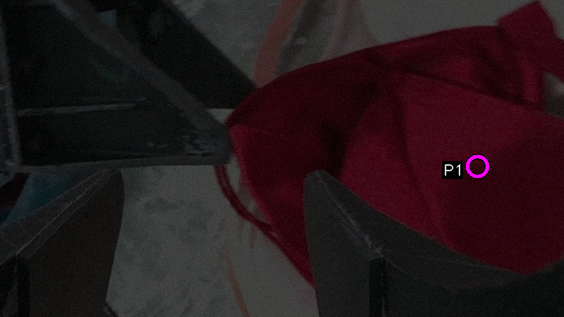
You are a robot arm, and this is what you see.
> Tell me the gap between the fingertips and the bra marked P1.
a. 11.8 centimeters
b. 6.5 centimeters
a
